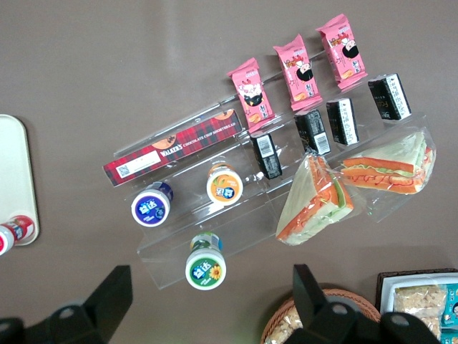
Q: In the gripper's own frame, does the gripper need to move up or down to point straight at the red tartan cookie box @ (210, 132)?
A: Up
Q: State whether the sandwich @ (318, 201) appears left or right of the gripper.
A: Right
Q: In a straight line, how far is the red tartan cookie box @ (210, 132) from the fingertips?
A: 32.6cm
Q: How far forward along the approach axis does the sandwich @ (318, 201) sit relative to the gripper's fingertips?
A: 19.8cm
